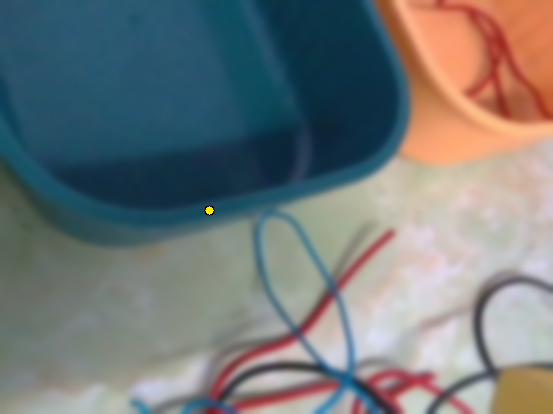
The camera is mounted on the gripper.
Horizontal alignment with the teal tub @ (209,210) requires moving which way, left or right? left
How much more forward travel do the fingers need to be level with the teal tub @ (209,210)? about 6.8 cm
